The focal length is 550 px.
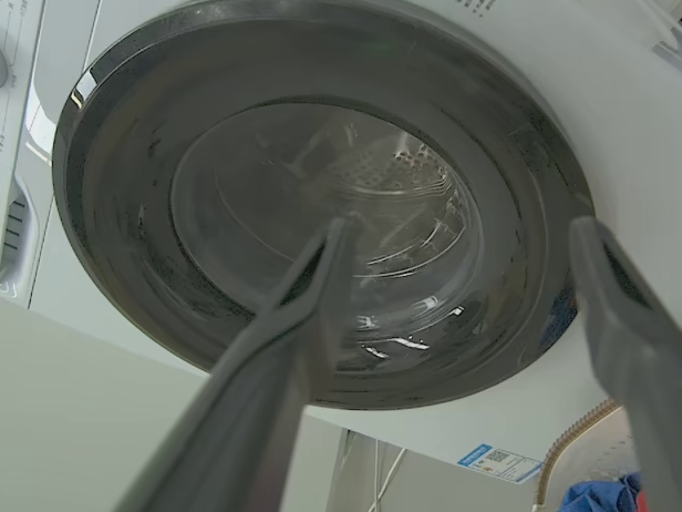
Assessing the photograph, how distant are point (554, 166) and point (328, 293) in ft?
1.164

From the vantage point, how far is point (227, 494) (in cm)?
7.0

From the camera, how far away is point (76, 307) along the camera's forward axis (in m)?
0.704

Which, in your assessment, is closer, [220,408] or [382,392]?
[220,408]

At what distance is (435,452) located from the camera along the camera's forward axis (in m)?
0.801

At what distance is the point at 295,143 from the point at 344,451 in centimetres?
124.0

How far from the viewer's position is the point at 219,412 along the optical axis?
0.078 meters

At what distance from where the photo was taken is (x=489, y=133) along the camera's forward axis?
15.76 inches

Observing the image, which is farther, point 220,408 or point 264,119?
point 264,119

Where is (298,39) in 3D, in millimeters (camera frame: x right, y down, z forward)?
(-30, -148, 374)

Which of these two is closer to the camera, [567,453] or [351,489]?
[567,453]

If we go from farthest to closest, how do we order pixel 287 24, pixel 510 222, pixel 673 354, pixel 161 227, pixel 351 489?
1. pixel 351 489
2. pixel 161 227
3. pixel 510 222
4. pixel 287 24
5. pixel 673 354

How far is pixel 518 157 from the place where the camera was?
16.04 inches

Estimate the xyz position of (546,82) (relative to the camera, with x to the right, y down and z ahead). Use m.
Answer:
(0.158, -0.136, 0.398)

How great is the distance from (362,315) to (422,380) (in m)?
0.102

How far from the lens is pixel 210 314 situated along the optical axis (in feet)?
2.122

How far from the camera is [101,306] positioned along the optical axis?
693 mm

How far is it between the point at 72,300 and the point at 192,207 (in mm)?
214

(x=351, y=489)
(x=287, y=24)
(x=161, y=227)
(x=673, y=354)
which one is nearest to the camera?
(x=673, y=354)

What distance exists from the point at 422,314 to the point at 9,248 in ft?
1.484

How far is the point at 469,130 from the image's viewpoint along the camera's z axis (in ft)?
1.327

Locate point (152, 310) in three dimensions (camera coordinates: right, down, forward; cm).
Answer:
(-19.5, 5.5, 63.2)

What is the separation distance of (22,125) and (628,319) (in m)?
0.579
